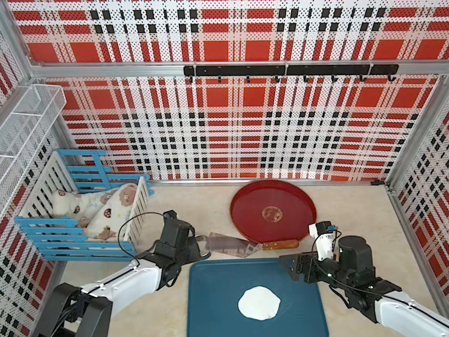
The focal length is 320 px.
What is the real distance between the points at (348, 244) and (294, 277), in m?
0.155
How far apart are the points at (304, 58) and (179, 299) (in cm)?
77.4
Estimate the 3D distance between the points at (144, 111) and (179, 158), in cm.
23.2
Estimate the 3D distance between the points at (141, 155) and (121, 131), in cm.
12.1
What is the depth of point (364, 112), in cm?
106.1
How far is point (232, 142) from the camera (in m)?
1.166
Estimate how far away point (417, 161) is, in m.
1.126
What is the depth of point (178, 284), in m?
0.974
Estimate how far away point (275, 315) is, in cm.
89.8
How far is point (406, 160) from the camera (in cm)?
115.9
